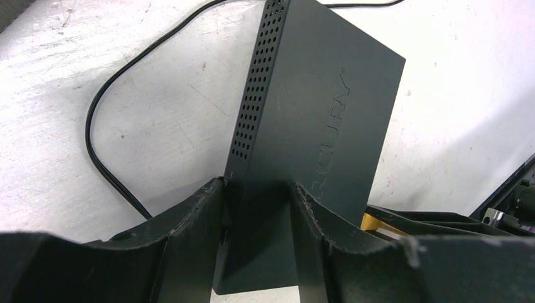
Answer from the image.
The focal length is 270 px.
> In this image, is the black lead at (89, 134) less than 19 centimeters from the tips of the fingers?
yep
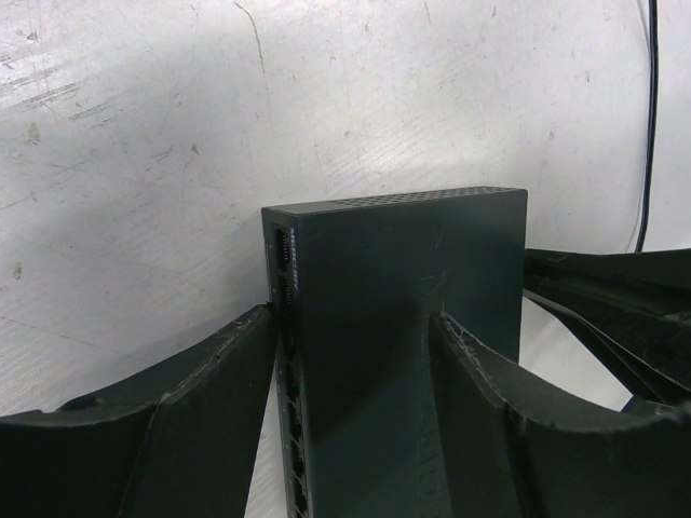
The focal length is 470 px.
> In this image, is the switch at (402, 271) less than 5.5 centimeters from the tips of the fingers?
yep
